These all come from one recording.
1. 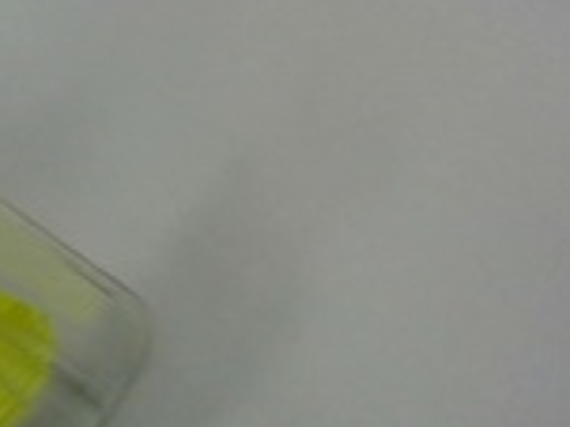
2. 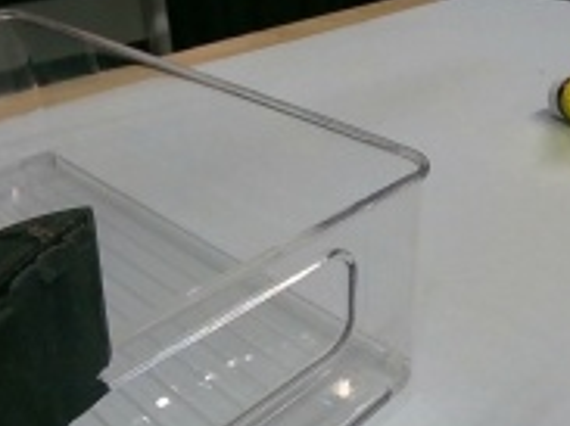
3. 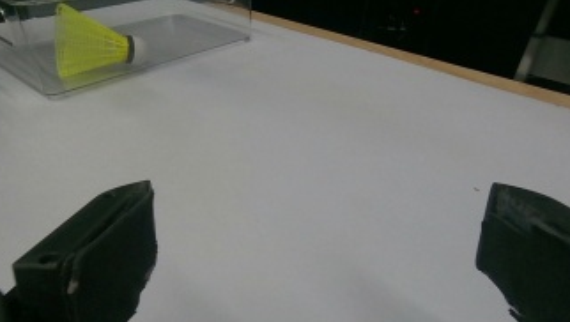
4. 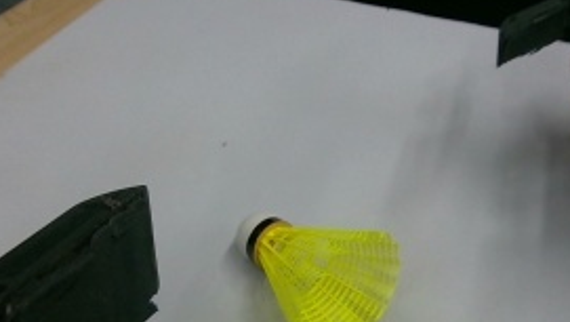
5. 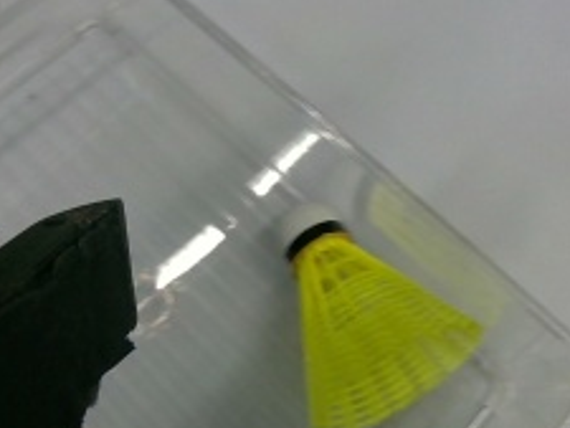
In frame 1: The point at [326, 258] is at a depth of twenty-six centimetres.
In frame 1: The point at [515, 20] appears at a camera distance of thirty-two centimetres.
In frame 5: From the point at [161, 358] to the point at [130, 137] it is ten centimetres.
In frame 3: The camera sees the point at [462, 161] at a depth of twenty-eight centimetres.
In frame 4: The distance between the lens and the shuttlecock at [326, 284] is twenty-two centimetres.
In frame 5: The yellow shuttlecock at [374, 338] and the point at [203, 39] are seventeen centimetres apart.
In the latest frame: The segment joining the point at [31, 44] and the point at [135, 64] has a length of five centimetres.
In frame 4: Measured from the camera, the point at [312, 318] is twenty-one centimetres away.
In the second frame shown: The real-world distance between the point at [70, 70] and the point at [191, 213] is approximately nine centimetres.
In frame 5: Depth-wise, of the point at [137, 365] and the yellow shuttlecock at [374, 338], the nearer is the yellow shuttlecock at [374, 338].
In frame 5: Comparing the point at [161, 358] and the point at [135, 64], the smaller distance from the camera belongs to the point at [161, 358].
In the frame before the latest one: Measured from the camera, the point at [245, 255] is twenty-four centimetres away.
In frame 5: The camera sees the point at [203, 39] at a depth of twenty-seven centimetres.
